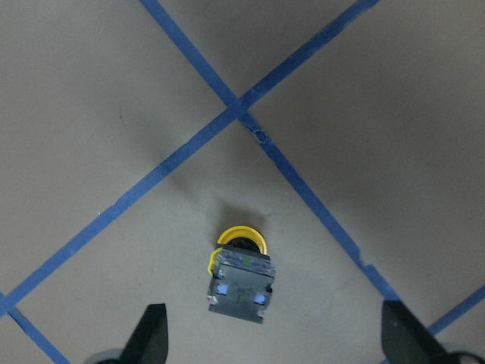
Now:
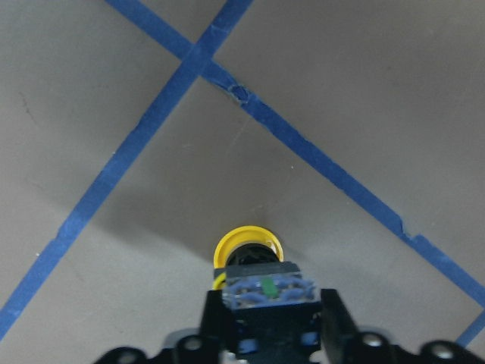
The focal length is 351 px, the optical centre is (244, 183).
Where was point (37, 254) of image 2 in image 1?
[99, 213]
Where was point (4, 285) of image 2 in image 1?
[70, 230]
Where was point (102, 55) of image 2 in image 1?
[177, 93]
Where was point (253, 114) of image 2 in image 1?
[267, 151]
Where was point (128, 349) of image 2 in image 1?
on the gripper
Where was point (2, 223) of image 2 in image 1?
[82, 187]
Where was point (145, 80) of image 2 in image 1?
[201, 114]
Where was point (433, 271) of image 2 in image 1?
[376, 296]
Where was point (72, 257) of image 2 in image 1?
[121, 221]
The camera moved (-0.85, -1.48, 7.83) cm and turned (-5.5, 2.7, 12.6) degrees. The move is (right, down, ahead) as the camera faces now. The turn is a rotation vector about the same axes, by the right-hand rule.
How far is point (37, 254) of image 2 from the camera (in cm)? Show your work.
Same point in image 1: (99, 213)
Lens distortion: small
With the camera's turn undone = (99, 213) rotated by (5.5, -2.7, -12.6) degrees = (87, 213)
Disparity in x = 87 - 37 = 50 px
Pixels from centre = 87 - 244 = -157 px
Depth = (focal length * move right - pixels from centre * move ahead) / disparity = (351 * (-0.85) - (-157) * 7.83) / 50 = (-298.35 - (-1229.31)) / 50 = 930.96 / 50 = 18.6 cm
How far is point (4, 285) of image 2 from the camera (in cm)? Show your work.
Same point in image 1: (70, 230)
Lens distortion: small
With the camera's turn undone = (70, 230) rotated by (5.5, -2.7, -12.6) degrees = (63, 236)
Disparity in x = 63 - 4 = 59 px
Pixels from centre = 63 - 244 = -181 px
Depth = (focal length * move right - pixels from centre * move ahead) / disparity = (351 * (-0.85) - (-181) * 7.83) / 59 = (-298.35 - (-1417.23)) / 59 = 1118.88 / 59 = 19.0 cm
